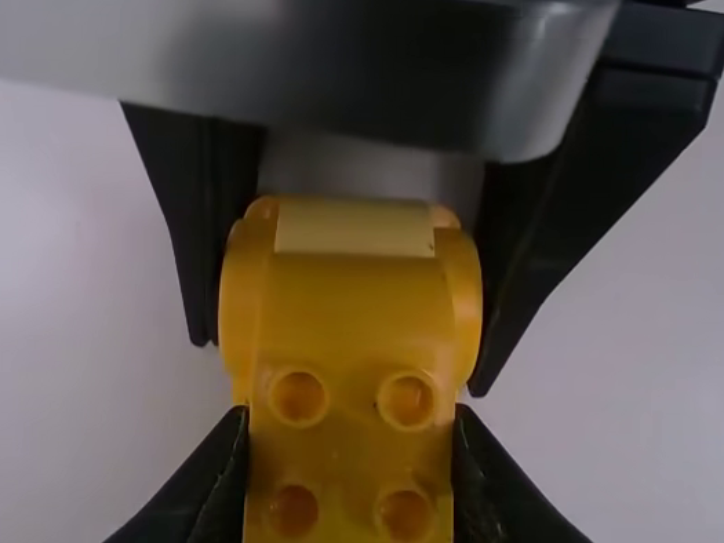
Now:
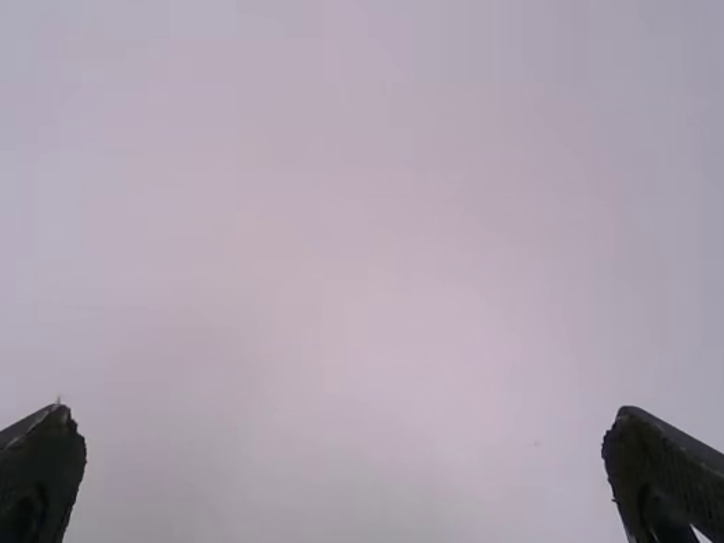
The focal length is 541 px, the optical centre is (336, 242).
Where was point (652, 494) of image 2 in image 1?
on the gripper
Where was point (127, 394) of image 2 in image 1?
out of view
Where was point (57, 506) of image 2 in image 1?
on the gripper
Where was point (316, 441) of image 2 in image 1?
out of view
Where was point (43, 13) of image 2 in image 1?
out of view
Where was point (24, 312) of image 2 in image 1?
out of view
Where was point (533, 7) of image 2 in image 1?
out of view
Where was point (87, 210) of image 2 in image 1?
out of view
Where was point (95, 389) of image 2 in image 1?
out of view
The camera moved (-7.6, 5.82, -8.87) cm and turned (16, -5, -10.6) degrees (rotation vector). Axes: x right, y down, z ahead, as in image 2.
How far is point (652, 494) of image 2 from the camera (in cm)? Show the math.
Same point in image 1: it moves with the camera, so can't triangulate
Depth ≈ 8.1 cm
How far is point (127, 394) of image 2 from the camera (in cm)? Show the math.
Same point in image 1: out of view, so can't triangulate
Depth ≈ 19.7 cm
